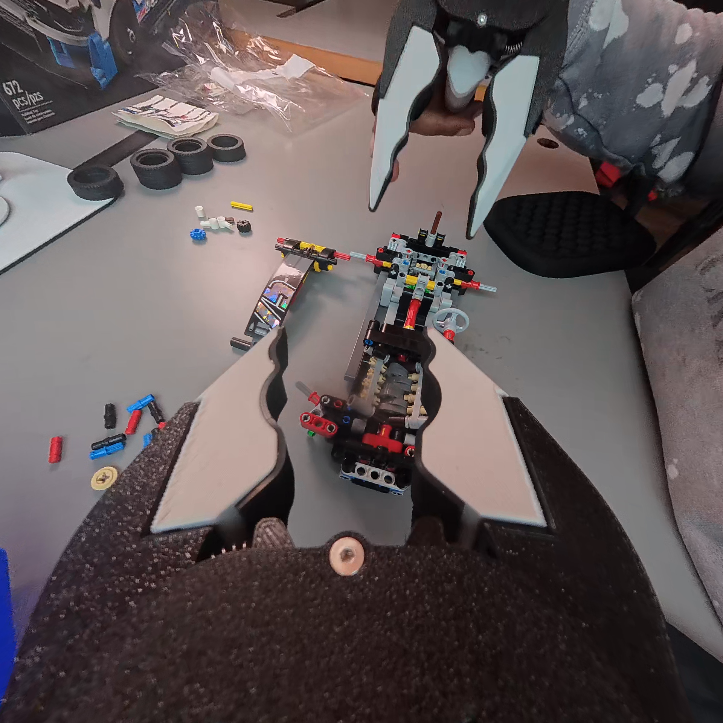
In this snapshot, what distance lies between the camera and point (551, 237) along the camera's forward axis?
31.7 cm

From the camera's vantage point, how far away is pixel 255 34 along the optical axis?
0.539 m

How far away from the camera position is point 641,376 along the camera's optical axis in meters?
0.255

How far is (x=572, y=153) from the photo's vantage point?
0.487 metres

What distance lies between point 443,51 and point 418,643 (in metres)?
0.308

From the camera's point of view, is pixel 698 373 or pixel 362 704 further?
pixel 698 373

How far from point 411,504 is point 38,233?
0.385 meters

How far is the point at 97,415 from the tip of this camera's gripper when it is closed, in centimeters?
18.0

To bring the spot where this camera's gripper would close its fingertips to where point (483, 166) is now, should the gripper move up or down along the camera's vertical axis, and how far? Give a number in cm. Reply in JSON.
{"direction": "up", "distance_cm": 11.5}

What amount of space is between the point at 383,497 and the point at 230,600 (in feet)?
0.489

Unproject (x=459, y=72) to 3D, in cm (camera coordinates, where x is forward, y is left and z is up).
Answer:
(20.8, -6.8, 19.9)

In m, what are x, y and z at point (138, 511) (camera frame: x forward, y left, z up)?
(0.062, 0.045, -0.031)

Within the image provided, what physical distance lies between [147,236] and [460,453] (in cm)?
34.1

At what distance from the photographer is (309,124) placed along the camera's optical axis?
44.9cm

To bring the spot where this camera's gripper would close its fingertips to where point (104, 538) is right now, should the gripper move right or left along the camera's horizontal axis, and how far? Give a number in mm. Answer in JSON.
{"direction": "left", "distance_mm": 49}

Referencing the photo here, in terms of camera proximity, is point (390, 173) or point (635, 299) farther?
point (635, 299)

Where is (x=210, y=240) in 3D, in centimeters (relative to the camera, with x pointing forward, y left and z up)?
(29.4, 14.6, 11.8)

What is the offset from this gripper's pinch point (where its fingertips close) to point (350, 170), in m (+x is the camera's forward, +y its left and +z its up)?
(0.240, 0.014, 0.233)

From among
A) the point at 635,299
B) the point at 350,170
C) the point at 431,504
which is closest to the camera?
the point at 431,504

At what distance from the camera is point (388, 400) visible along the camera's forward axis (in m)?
0.185

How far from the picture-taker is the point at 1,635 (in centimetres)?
12.0

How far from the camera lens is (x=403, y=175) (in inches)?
15.63

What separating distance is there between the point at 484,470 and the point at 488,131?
0.231 metres

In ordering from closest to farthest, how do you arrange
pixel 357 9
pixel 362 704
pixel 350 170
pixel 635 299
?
pixel 362 704, pixel 635 299, pixel 350 170, pixel 357 9

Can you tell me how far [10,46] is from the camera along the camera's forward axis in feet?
1.057

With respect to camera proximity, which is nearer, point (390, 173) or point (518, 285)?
point (390, 173)

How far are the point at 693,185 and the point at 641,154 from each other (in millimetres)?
64
